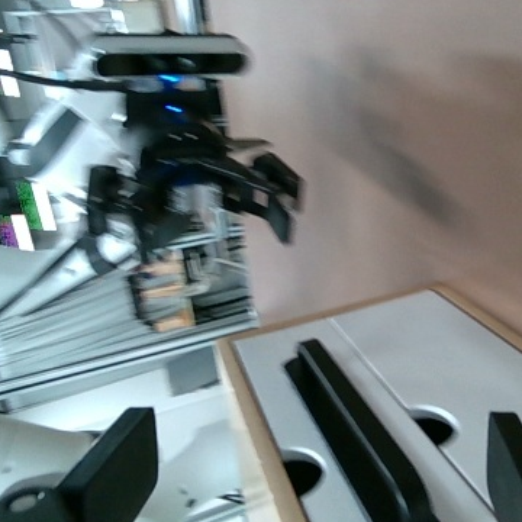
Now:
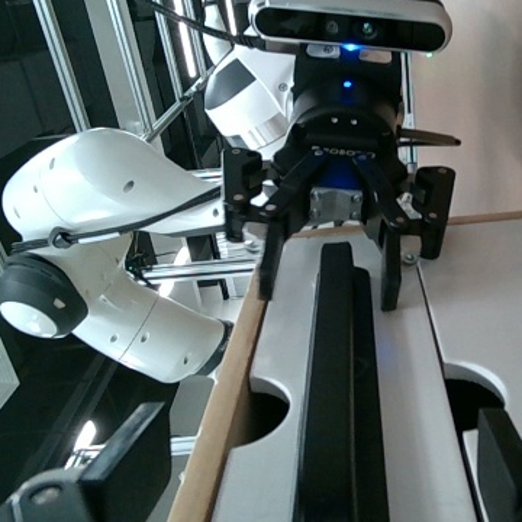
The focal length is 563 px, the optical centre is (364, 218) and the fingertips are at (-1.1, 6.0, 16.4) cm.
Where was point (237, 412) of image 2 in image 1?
[286, 475]
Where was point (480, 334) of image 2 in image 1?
[420, 385]
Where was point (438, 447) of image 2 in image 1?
[435, 461]
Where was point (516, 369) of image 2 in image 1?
[455, 403]
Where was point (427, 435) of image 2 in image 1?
[424, 458]
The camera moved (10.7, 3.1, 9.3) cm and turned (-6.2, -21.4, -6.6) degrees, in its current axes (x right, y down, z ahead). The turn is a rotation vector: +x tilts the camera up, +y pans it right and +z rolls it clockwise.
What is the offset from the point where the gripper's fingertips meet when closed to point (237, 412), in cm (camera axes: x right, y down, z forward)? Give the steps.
Same point in image 1: (286, 475)
Lens distortion: small
Without the rotation = (286, 475) rotated by (6.2, 21.4, 6.6) degrees = (473, 408)
Shift in x = 473 − 237 = 236 px
Pixels from centre = 473 − 364 = 109 px
Depth = (focal length × move right − pixels from centre × move ahead) / shift = (563 × 10.7 − 109 × 9.3) / 236 = (6024.1 − 1013.7) / 236 = 5010.4 / 236 = 21.2 cm
Right of the camera = (x − centre x) × depth / focal length = (237 − 364) × 21.2 / 563 = -4.8 cm
Down from the camera = (y − centre y) × depth / focal length = (412 − 218) × 21.2 / 563 = 7.3 cm
From the fingertips = (right, down, depth) − fingertips = (-4.8, 7.3, 21.2) − (-1.1, 6.0, 16.4) = (-3.7, 1.3, 4.8) cm
Between the fingers? no
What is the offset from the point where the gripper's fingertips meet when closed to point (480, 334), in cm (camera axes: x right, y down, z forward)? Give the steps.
Same point in image 1: (420, 385)
Lens distortion: small
Without the rotation = (420, 385) rotated by (6.2, 21.4, 6.6) degrees = (628, 353)
Shift in x = 628 − 480 = 148 px
Pixels from centre = 628 − 364 = 264 px
Depth = (focal length × move right − pixels from centre × move ahead) / shift = (563 × 10.7 − 264 × 9.3) / 148 = (6024.1 − 2455.2) / 148 = 3568.9 / 148 = 24.1 cm
Right of the camera = (x − centre x) × depth / focal length = (480 − 364) × 24.1 / 563 = 5.0 cm
Down from the camera = (y − centre y) × depth / focal length = (334 − 218) × 24.1 / 563 = 5.0 cm
From the fingertips = (right, down, depth) − fingertips = (5.0, 5.0, 24.1) − (-1.1, 6.0, 16.4) = (6.1, -1.0, 7.7) cm
Between the fingers? no
